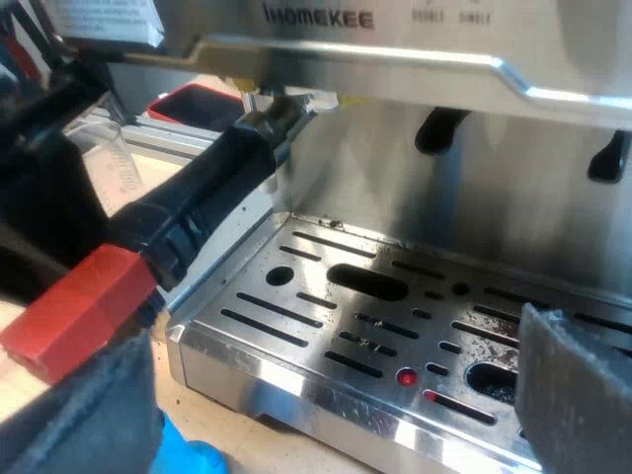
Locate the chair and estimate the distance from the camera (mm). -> chair not visible
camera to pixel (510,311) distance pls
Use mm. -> about 335 millimetres
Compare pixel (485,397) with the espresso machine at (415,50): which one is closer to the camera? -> the espresso machine at (415,50)
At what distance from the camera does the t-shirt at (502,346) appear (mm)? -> not in view
